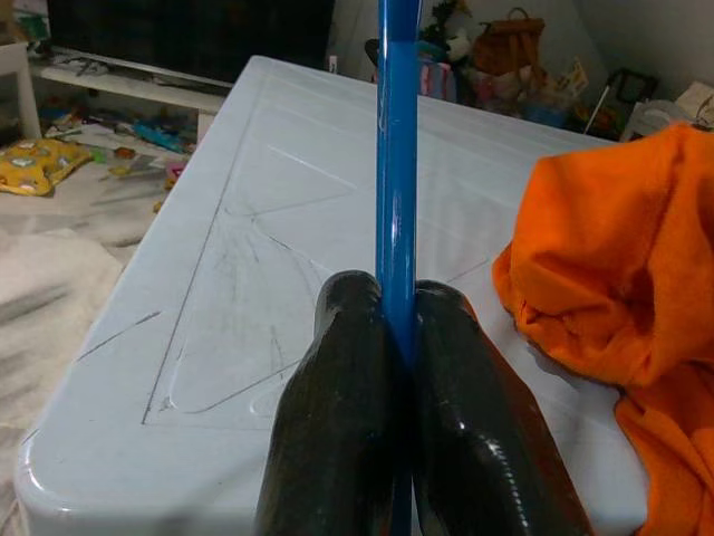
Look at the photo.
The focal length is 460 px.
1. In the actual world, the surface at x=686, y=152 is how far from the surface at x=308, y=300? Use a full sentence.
The direct distance between the surface at x=686, y=152 and the surface at x=308, y=300 works out to 0.159 m.
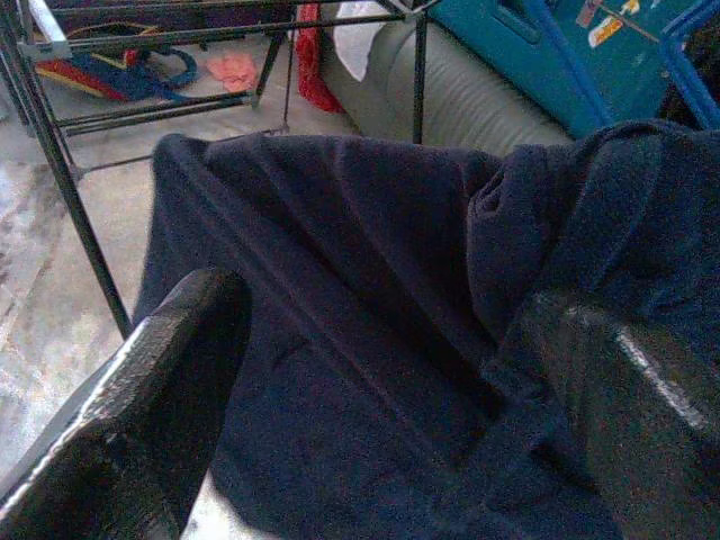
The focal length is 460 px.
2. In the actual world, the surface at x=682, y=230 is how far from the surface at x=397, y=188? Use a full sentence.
The direct distance between the surface at x=682, y=230 and the surface at x=397, y=188 works out to 0.068 m.
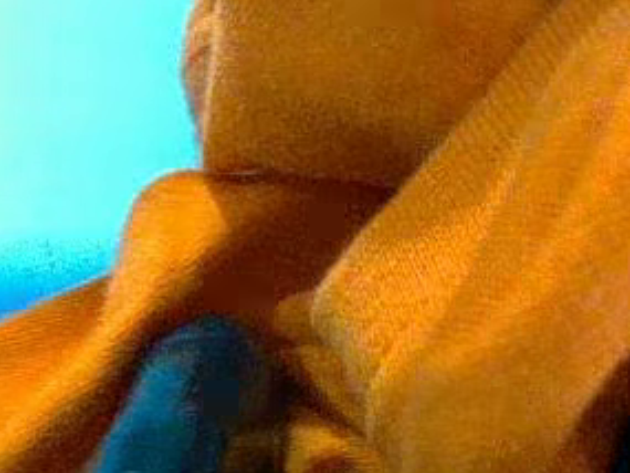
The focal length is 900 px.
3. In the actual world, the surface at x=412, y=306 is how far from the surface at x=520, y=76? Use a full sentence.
The direct distance between the surface at x=412, y=306 and the surface at x=520, y=76 works out to 0.018 m.
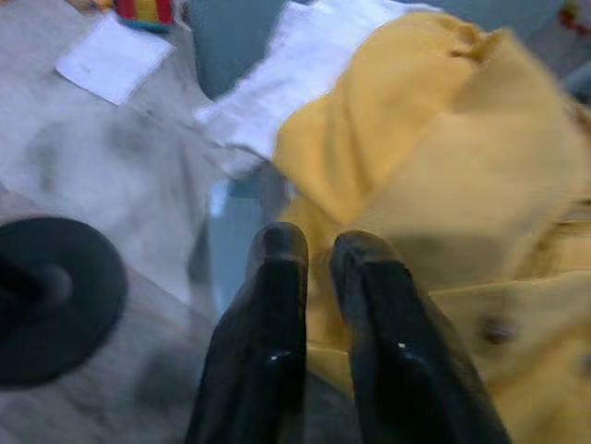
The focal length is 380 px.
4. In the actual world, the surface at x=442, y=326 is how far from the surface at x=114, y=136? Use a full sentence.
The direct distance between the surface at x=442, y=326 and the surface at x=114, y=136 works out to 0.926 m.
